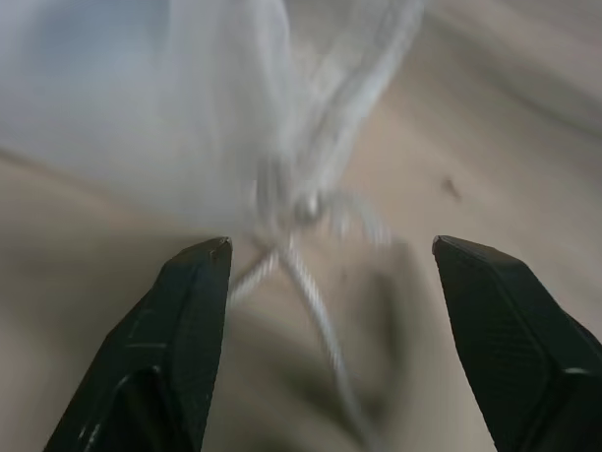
The spot at pixel [517, 275] is at a depth of 7.3 centimetres.
The z-distance from the camera to the spot at pixel [361, 364] is 9.6 centimetres.
Seen from the camera, the spot at pixel [327, 199] lies at a depth of 11.1 centimetres.
Looking through the camera, the spot at pixel [376, 365] is about 9.6 centimetres away.
distance from the spot at pixel [290, 316] to the spot at pixel [384, 402] is roughly 3.0 centimetres
Relative to the camera, the spot at pixel [290, 316] sits at a depth of 9.9 centimetres.
